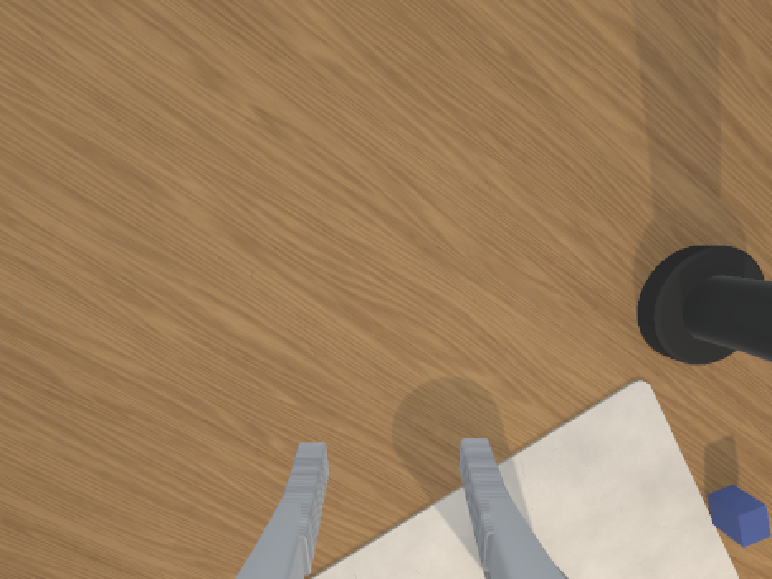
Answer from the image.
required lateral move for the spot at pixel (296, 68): Left
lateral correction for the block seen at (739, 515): Right by 29.2 centimetres
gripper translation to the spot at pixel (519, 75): Right by 8.7 centimetres / up by 14.9 centimetres / forward by 22.0 centimetres
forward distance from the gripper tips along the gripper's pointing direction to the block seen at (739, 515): 15.7 centimetres
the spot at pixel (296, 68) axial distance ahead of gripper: 20.4 centimetres
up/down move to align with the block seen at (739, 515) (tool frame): Down by 17.3 centimetres
